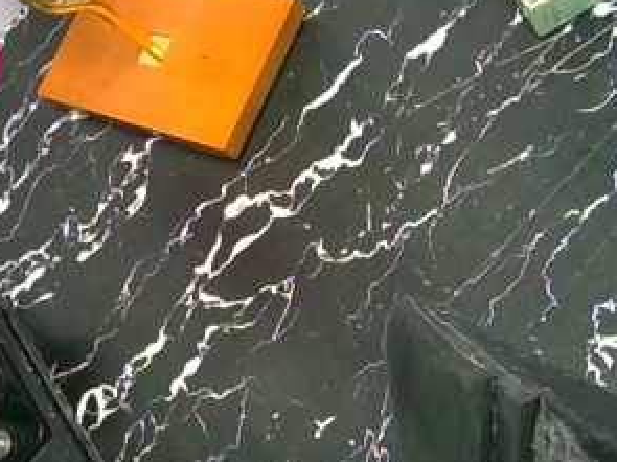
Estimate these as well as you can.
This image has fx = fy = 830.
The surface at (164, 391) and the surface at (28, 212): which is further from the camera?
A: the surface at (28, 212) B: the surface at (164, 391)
A: the surface at (28, 212)
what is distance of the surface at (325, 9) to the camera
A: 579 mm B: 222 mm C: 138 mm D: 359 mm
A: 579 mm
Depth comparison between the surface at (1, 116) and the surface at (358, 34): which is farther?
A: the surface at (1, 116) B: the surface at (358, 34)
A: the surface at (1, 116)
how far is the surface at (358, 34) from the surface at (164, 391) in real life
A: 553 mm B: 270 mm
B: 270 mm
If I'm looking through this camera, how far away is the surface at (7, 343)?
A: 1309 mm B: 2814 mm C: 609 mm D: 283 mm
C: 609 mm
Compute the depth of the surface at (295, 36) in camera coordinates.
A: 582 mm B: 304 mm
A: 582 mm
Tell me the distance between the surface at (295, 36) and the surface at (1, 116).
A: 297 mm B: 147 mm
A: 297 mm
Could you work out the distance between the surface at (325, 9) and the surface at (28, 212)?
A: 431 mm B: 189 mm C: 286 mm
C: 286 mm
